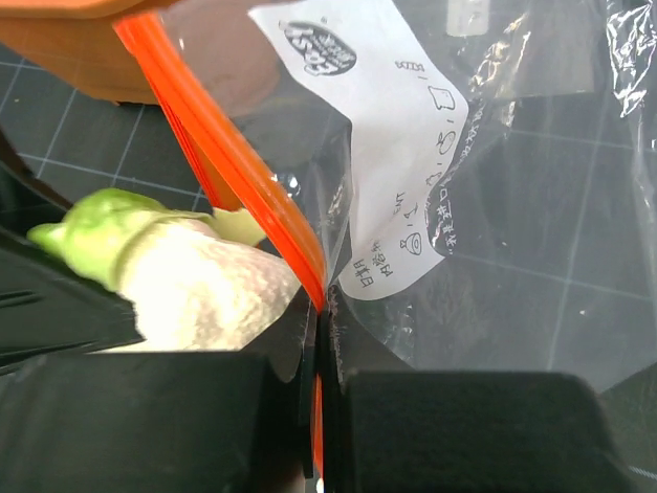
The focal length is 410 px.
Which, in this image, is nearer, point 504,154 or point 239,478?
point 239,478

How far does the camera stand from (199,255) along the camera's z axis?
0.139 m

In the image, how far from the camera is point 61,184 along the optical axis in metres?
0.435

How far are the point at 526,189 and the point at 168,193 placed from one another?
317 mm

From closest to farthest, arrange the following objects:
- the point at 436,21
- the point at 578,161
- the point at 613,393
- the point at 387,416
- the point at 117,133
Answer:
the point at 387,416, the point at 613,393, the point at 578,161, the point at 436,21, the point at 117,133

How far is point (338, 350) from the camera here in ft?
0.286

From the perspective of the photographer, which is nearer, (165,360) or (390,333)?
(165,360)

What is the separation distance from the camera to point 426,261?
12.43 inches

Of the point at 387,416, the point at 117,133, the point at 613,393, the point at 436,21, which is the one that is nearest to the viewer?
the point at 387,416

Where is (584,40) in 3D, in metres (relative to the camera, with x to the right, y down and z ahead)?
(0.207, -0.167, 0.329)

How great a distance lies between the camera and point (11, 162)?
0.577 feet

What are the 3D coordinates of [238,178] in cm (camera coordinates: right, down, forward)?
(-2.2, -1.7, 10.2)

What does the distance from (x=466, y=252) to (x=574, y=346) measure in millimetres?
96

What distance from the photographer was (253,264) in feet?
0.476

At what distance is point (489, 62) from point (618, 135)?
11.5 cm

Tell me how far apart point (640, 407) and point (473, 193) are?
17.9cm

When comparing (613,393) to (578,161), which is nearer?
(613,393)

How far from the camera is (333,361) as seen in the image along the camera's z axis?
81 mm

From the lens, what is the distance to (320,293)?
0.114m

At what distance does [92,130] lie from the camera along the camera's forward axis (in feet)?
1.448

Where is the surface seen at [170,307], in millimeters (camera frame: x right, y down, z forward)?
(-51, 20, 132)

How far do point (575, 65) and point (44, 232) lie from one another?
14.88 inches

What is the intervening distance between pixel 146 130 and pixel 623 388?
0.464m
